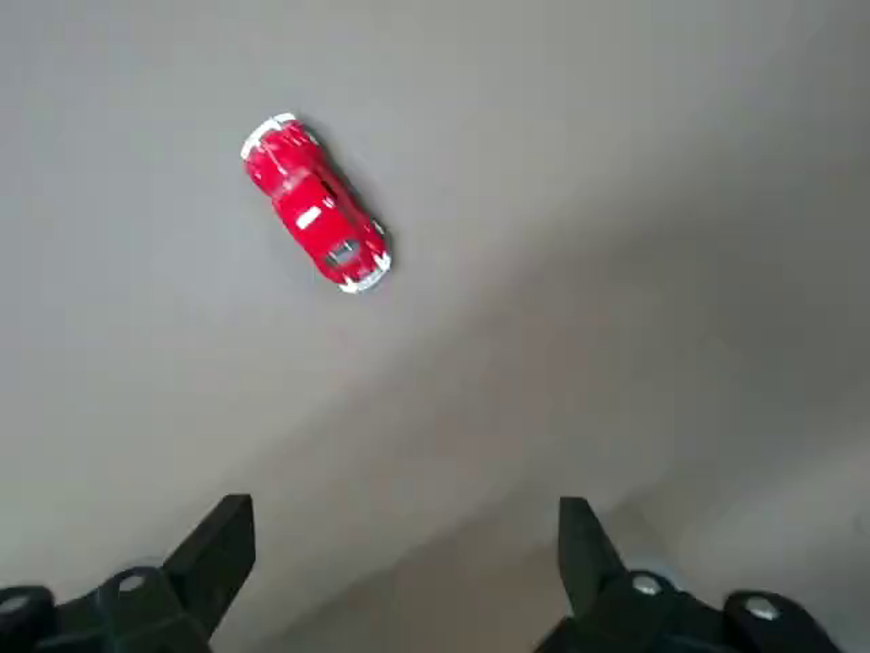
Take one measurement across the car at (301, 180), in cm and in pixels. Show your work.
Actual span ≈ 11.9 cm
Edge pixels: (261, 125), (377, 284)
Apparent span = √((377 - 261)² + (284 - 125)²) = 197 px
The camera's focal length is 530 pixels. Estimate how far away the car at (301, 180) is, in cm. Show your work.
Distance = focal length × actual span / apparent span = 530 × 11.9 / 197 = 32.0 cm
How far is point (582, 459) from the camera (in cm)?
37.0
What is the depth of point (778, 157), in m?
0.311
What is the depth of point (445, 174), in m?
0.330
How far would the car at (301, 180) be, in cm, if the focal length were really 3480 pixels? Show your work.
Distance = focal length × actual span / apparent span = 3480 × 11.9 / 197 = 210.2 cm
